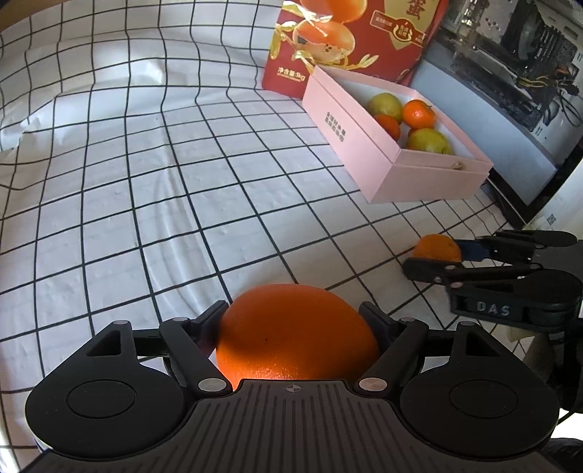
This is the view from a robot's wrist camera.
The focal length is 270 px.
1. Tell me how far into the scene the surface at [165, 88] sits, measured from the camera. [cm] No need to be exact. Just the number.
26
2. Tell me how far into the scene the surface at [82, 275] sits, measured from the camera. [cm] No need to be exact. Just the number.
15
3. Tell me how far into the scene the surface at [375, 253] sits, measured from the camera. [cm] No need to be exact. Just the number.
22
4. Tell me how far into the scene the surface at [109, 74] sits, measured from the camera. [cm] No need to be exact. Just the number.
22
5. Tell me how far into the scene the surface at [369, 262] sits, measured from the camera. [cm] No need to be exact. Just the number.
21
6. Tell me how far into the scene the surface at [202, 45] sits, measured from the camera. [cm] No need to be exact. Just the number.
28
